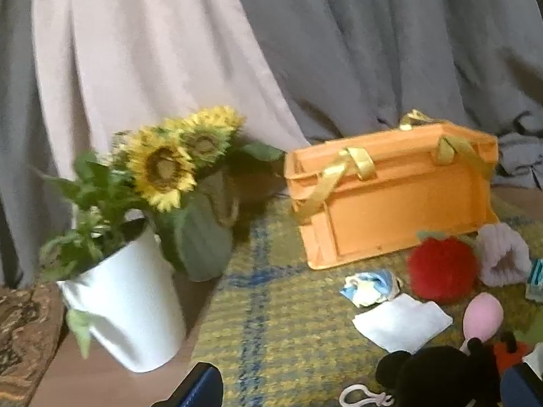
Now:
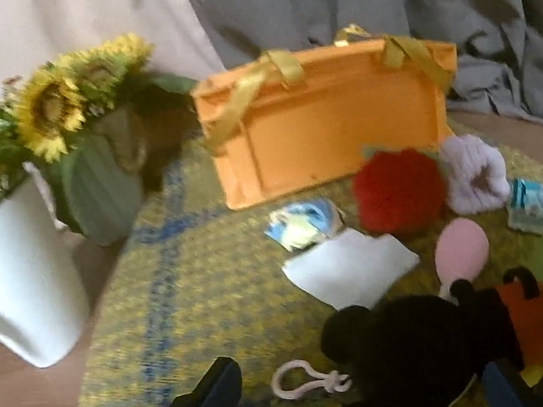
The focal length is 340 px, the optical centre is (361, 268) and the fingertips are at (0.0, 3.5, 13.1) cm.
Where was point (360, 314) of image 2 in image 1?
[405, 356]
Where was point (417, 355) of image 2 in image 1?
[436, 383]
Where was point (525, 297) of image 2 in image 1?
[508, 351]
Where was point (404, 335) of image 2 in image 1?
[430, 370]
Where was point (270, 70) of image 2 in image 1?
[348, 163]
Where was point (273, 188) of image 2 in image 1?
[347, 255]
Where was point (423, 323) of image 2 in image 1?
[443, 364]
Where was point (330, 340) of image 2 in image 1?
[381, 372]
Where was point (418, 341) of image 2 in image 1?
[438, 374]
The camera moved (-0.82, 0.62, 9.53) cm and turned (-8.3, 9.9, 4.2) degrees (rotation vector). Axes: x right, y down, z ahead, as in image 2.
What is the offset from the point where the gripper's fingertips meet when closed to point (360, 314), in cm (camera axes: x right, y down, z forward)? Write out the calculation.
In image 1: (405, 356)
Lens distortion: too large to triangulate
Estimated depth ≈ 18.8 cm
Right of the camera = (x - centre x) × depth / focal length = (360 - 361) × 18.8 / 340 = -0.1 cm
Down from the camera = (y - centre y) × depth / focal length = (314 - 268) × 18.8 / 340 = 2.5 cm
From the fingertips = (right, down, depth) - fingertips = (-0.1, 2.5, 18.8) - (0.0, 3.5, 13.1) = (-0.1, -1.0, 5.7) cm
Between the fingers? no
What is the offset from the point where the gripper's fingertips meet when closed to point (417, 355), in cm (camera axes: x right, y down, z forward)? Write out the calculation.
In image 1: (436, 383)
Lens distortion: too large to triangulate
Estimated depth ≈ 14.6 cm
Right of the camera = (x - centre x) × depth / focal length = (417 - 361) × 14.6 / 340 = 2.4 cm
Down from the camera = (y - centre y) × depth / focal length = (355 - 268) × 14.6 / 340 = 3.7 cm
From the fingertips = (right, down, depth) - fingertips = (2.4, 3.7, 14.6) - (0.0, 3.5, 13.1) = (2.4, 0.2, 1.5) cm
Between the fingers? maybe
